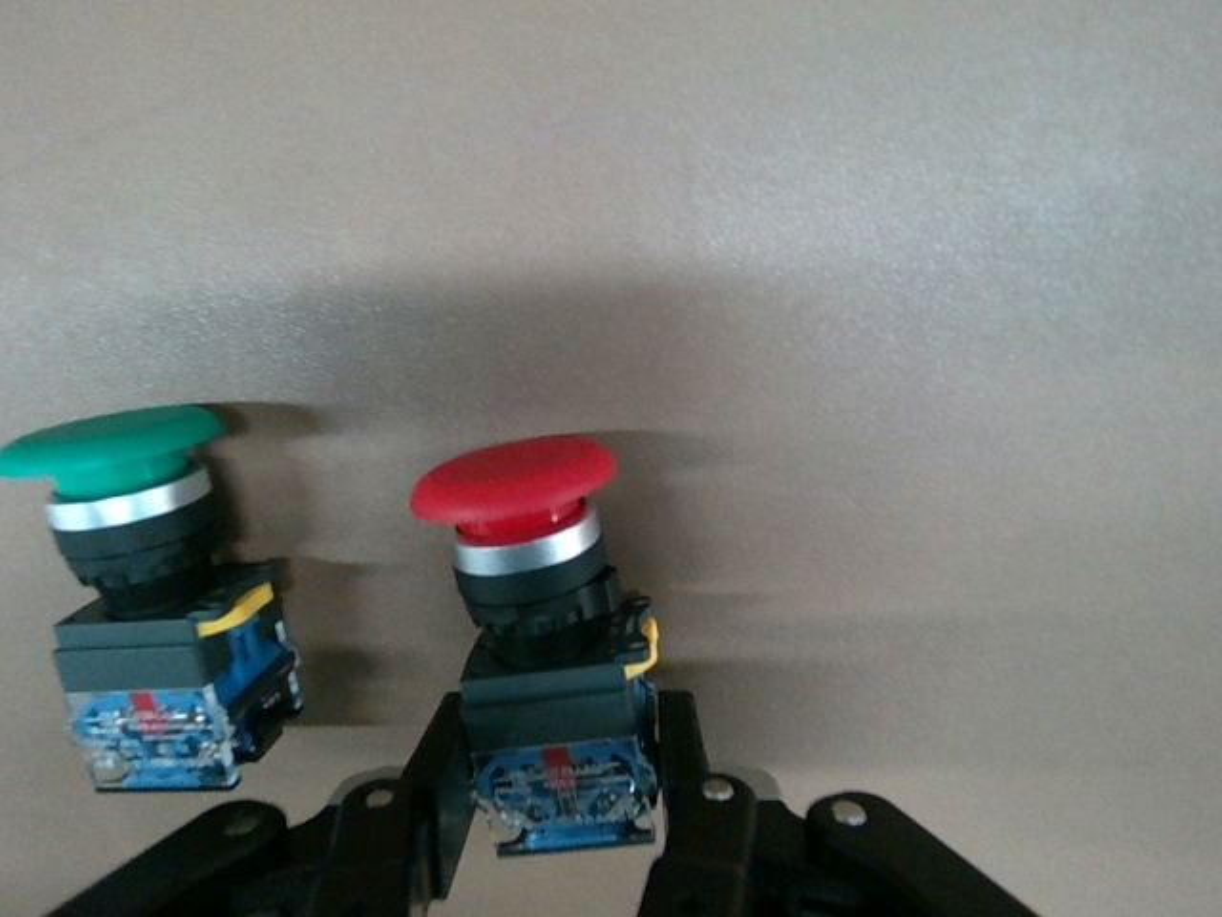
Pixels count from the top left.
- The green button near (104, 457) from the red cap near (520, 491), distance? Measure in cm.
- 8.1 cm
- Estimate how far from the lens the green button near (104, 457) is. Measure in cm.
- 14.0 cm
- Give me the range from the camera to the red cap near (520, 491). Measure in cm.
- 13.6 cm
